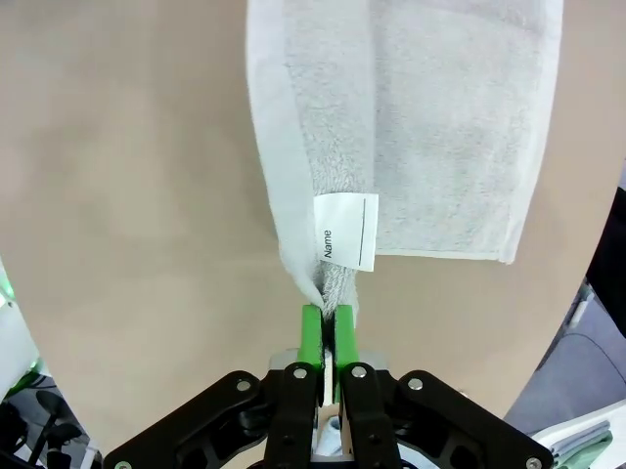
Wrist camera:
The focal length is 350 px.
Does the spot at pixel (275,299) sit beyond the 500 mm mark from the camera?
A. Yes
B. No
B

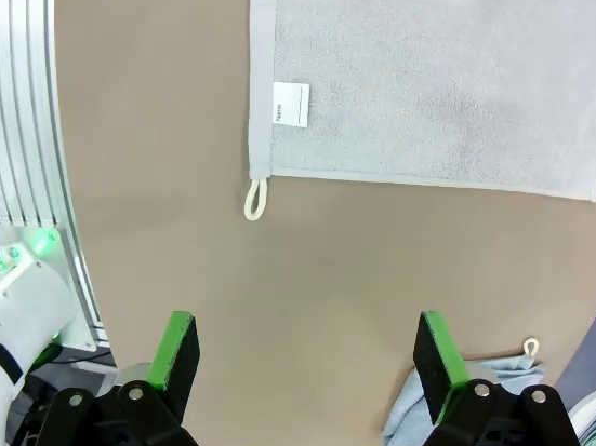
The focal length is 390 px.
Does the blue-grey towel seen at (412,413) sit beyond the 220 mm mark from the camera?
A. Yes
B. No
A

